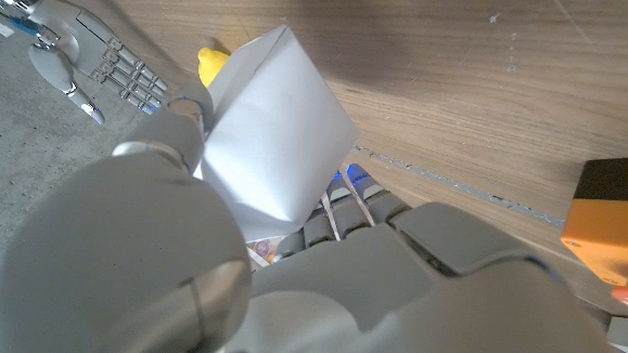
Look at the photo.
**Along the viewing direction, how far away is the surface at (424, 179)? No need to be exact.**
~36 centimeters

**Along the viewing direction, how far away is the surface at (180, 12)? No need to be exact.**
~34 centimeters

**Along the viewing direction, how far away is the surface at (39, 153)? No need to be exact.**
~71 centimeters

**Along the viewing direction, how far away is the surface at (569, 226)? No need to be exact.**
~18 centimeters

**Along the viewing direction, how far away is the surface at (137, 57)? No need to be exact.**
~47 centimeters

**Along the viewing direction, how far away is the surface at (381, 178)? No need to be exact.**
~46 centimeters

